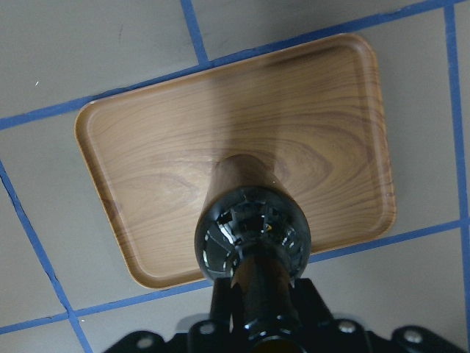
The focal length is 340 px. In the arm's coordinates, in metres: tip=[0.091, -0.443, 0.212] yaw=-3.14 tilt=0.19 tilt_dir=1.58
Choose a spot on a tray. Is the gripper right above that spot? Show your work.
Tray: pixel (299, 108)
Where the gripper would land: (248, 173)
Error right in the picture ≈ 0.052 m
Error up in the picture ≈ 0.069 m
Picture right, in the arm's axes = (cos(yaw), sin(yaw)) = (cos(-3.14), sin(-3.14)) = (-1.000, -0.002)
Picture up, in the arm's axes = (-sin(yaw), cos(yaw)) = (0.002, -1.000)
Move = error right · picture right + error up · picture up = 0.052 · (-1.000, -0.002) + 0.069 · (0.002, -1.000) = (-0.052, -0.069) m
Target = tip + move = (0.091, -0.443) + (-0.052, -0.069) = (0.039, -0.512) m
Length of the move = √((-0.052)² + (-0.069)²) = 0.086 m
Lined up (within 0.02 m)? 0.086 ≥ 0.02, so no
